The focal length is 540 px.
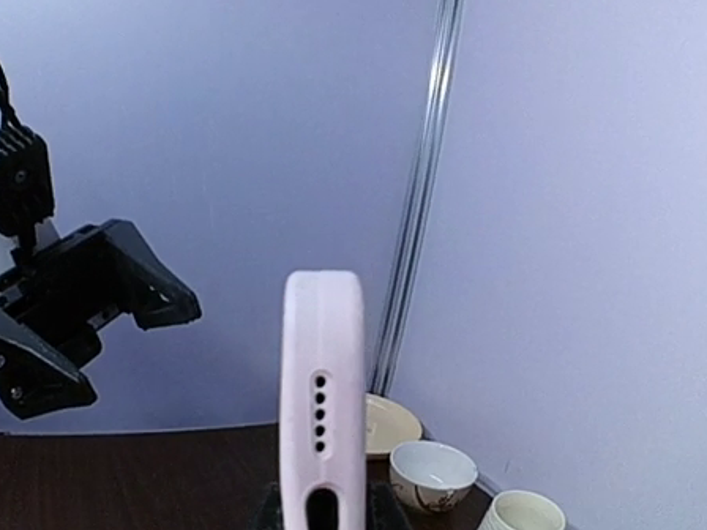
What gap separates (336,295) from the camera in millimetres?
75

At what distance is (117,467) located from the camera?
60.3cm

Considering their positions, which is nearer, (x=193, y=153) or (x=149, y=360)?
(x=193, y=153)

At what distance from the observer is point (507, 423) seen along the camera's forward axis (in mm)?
744

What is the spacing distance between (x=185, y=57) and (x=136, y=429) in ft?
1.800

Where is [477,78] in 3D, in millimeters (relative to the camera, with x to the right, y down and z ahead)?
(203, -300, 818)

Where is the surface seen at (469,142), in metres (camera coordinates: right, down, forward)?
(0.188, -0.195, 0.835)

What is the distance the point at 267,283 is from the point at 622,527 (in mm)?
613

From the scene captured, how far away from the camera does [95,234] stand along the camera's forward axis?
284 millimetres

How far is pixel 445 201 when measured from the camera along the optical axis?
0.877 metres

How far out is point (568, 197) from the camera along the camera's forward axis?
2.224 feet

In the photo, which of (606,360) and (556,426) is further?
(556,426)

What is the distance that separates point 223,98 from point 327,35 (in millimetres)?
190

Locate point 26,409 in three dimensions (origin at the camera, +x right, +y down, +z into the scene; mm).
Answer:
(-169, 79, 238)

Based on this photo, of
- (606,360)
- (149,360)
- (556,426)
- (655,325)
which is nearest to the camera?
(655,325)

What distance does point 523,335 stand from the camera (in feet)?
2.408

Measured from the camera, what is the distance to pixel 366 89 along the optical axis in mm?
810

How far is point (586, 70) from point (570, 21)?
8.0cm

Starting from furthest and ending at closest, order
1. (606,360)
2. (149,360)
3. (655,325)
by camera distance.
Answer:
(149,360)
(606,360)
(655,325)

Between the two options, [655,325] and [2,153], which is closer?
[2,153]

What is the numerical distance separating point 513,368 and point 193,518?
474mm

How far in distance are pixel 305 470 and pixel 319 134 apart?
29.75 inches

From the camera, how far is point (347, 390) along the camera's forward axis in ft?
0.234
